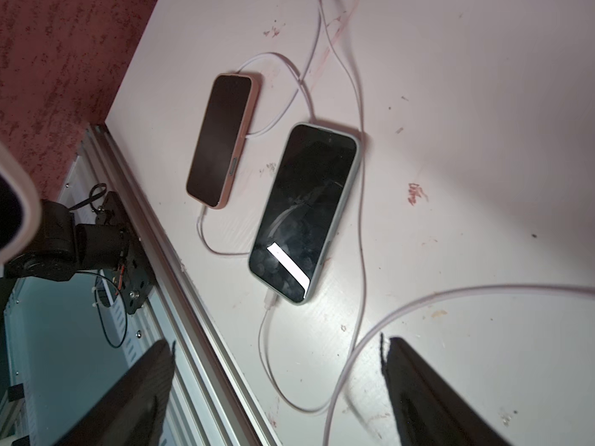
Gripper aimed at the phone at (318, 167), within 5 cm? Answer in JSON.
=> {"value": true}
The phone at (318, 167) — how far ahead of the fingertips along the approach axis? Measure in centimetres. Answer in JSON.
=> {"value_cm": 18.1}
